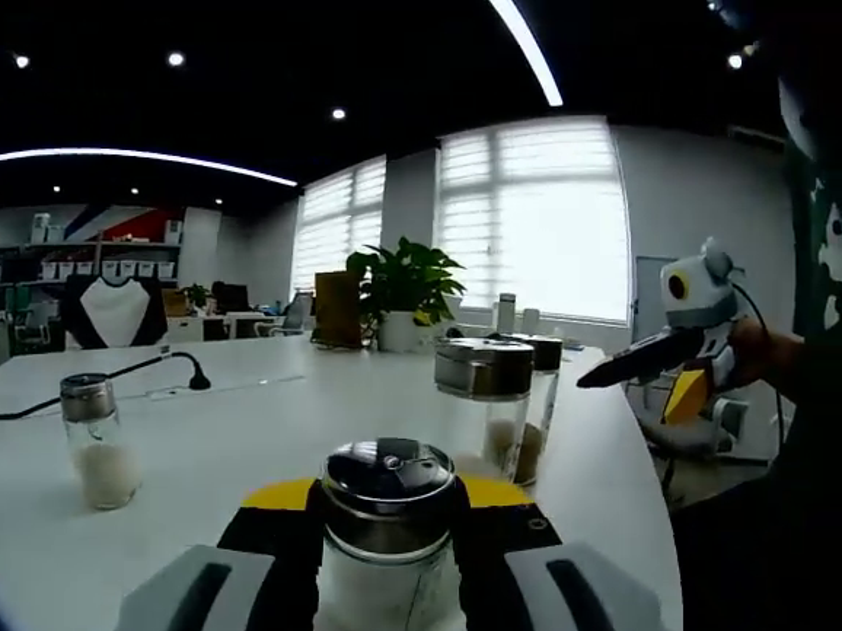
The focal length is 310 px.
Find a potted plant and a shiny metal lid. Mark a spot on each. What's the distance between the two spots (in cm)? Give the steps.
Potted plant: pixel (407, 281), depth ≈ 91.0 cm
Shiny metal lid: pixel (475, 369), depth ≈ 13.9 cm
Difference in the image plane ≈ 20.2 cm
Depth difference = 91.0 - 13.9 = 77.1 cm
Straight-line distance = √(difference in the image plane² + depth difference²) = √(20.2² + 77.1²) = 79.7 cm
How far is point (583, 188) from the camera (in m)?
1.808
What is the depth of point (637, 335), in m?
1.452
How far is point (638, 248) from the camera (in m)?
1.568
